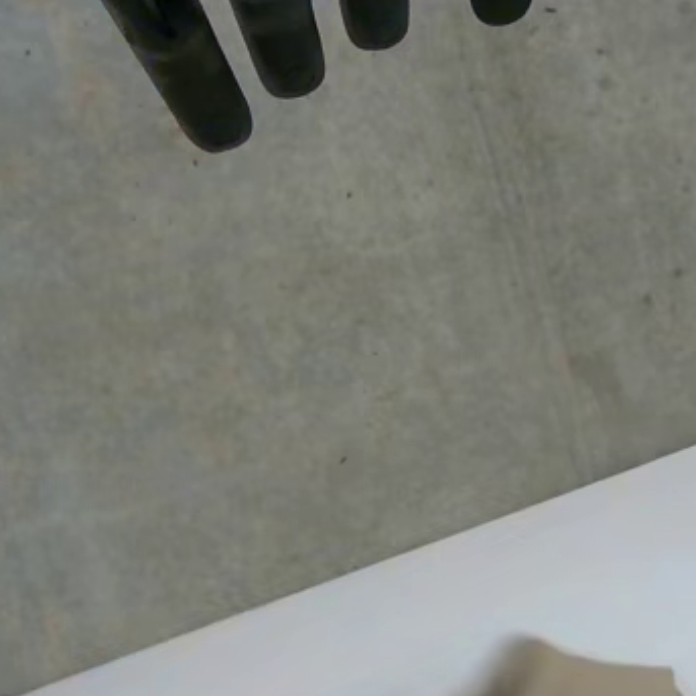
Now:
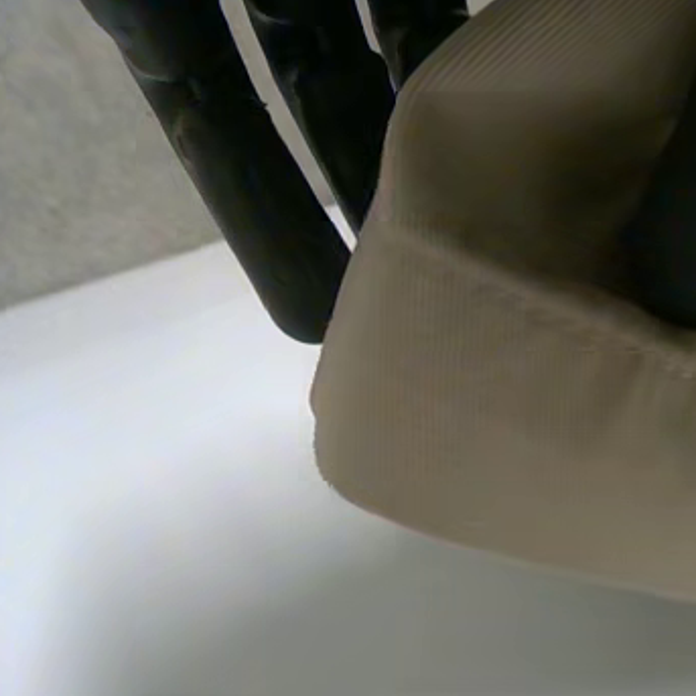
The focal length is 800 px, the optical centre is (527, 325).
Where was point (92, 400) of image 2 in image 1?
[447, 671]
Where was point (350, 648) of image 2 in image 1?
out of view
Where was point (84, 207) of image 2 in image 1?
[436, 488]
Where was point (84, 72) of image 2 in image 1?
[442, 395]
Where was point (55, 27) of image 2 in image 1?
[426, 368]
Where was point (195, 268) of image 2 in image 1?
[509, 538]
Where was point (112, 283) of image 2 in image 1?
[452, 543]
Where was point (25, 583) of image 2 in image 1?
out of view
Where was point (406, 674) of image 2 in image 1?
out of view
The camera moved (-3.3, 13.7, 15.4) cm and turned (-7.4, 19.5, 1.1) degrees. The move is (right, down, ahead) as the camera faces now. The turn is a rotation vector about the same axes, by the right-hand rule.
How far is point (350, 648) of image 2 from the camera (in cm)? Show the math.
Same point in image 1: out of view, so can't triangulate
Estimated depth ≈ 23.0 cm
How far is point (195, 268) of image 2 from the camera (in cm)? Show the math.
Same point in image 1: (509, 538)
Lens distortion: small
Corrected for the turn = (509, 538) rotated by (7.4, -19.5, -1.1) degrees = (231, 443)
Parallax in y = 443 − 268 = 175 px
Pixels from centre = 443 − 325 = 118 px
Depth = (focal length × move down − pixels from centre × move ahead) ÷ parallax = (800 × 13.7 − 118 × 15.4) ÷ 175 = (10960 − 1817.2) ÷ 175 = 9142.8 ÷ 175 = 52.2 cm
